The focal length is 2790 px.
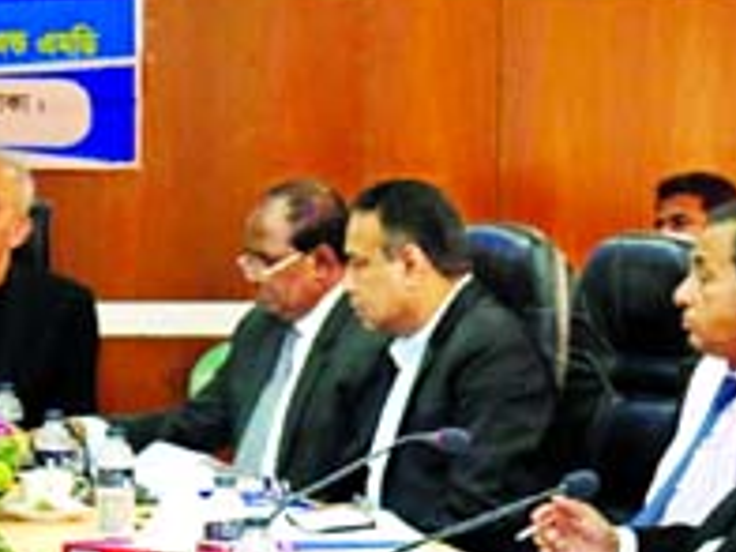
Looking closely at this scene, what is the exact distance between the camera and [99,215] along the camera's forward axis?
752cm

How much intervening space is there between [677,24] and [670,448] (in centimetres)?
280

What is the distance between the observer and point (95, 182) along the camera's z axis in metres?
7.52

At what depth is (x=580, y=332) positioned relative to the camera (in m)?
5.96

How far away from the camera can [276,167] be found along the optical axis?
7621mm

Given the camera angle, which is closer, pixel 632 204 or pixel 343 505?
pixel 343 505

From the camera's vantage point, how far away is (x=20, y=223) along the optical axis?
21.3ft

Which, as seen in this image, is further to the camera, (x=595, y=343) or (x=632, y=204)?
(x=632, y=204)

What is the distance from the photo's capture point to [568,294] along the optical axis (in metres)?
5.92

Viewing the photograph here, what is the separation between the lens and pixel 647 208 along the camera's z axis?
7.85 m

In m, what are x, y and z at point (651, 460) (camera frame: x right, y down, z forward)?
(0.57, 0.37, 5.63)

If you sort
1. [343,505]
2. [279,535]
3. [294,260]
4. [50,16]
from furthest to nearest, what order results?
[50,16] > [294,260] > [343,505] > [279,535]

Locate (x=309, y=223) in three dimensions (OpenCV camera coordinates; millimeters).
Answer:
(-130, -117, 6242)

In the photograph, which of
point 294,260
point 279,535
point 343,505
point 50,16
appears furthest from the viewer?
point 50,16

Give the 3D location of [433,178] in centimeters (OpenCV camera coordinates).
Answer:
(18, -27, 770)

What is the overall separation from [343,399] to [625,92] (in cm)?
229

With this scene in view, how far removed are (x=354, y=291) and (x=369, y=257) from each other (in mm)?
91

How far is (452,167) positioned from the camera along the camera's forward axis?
7.73 meters

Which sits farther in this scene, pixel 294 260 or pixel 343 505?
pixel 294 260

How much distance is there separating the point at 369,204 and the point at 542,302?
53cm

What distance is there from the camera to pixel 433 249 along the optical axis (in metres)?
5.42

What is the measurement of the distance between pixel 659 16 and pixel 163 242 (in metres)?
1.51

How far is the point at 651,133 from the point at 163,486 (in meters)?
3.24
